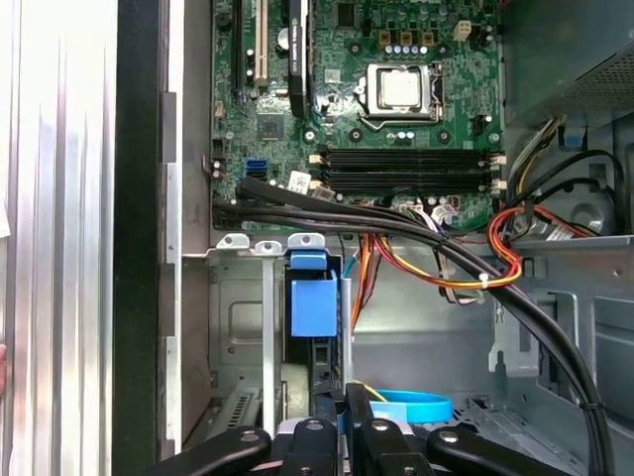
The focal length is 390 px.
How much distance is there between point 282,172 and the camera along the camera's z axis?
32.4 cm

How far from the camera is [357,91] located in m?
0.328

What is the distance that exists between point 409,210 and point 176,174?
18.5 centimetres

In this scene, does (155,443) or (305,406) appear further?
(305,406)

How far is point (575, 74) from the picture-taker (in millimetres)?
254

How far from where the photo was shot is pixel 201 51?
296 millimetres

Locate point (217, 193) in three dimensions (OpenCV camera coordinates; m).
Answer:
(-0.081, -0.040, 0.319)

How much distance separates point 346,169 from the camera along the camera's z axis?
32.1 cm

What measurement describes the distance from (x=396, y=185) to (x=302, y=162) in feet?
0.261

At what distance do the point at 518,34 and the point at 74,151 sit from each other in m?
0.389

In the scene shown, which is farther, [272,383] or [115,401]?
[272,383]

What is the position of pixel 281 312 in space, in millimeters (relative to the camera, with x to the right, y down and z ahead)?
(-17, 33, 186)

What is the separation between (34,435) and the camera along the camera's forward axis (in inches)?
12.96

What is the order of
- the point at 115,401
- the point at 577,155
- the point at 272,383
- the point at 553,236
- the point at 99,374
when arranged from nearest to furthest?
the point at 115,401 < the point at 272,383 < the point at 553,236 < the point at 577,155 < the point at 99,374

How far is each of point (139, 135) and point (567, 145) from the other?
34.7cm

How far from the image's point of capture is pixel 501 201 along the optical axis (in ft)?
1.058

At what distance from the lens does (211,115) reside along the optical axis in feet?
1.059

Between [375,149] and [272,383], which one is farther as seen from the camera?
[375,149]

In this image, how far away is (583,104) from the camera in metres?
0.293

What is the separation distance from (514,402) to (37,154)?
0.455m

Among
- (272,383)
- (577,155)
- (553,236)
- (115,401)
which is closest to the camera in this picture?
(115,401)

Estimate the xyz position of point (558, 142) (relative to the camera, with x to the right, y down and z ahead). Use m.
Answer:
(0.212, -0.089, 0.342)

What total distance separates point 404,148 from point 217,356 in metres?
0.235
